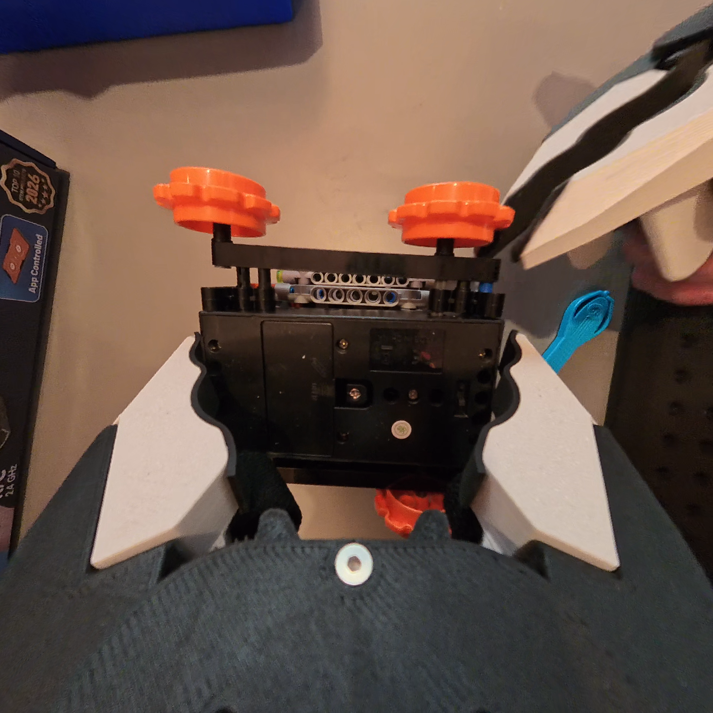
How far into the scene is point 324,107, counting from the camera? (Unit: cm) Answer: ~20.9 cm
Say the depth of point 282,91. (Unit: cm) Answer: ~20.9 cm
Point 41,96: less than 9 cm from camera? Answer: no
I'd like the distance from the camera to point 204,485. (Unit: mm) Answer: ~65 mm
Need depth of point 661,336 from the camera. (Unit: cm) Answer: ~19.1 cm
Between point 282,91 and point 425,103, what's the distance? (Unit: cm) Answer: ~10.0 cm
